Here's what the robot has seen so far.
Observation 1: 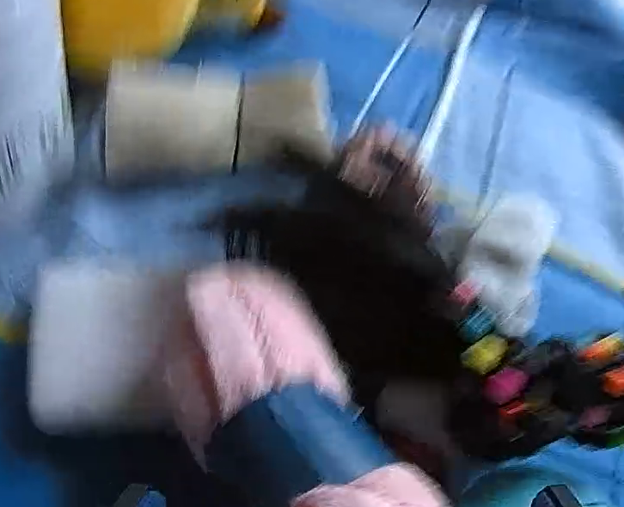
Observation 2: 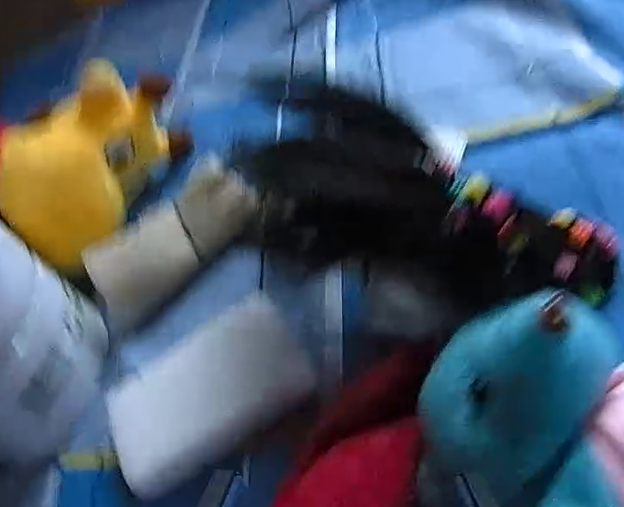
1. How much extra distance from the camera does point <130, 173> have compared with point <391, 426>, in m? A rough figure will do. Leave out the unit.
0.17
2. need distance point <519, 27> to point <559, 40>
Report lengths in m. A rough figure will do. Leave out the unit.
0.03
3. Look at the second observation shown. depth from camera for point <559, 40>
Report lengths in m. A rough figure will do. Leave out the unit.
0.30
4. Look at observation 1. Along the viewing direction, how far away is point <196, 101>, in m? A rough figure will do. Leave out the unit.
0.22
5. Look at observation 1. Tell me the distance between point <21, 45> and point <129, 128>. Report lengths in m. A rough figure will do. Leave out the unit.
0.07
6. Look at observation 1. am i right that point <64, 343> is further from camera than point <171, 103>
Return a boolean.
False
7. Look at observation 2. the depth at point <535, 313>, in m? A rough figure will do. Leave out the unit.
0.12
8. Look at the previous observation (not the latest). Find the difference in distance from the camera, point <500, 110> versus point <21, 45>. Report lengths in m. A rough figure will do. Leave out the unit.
0.16
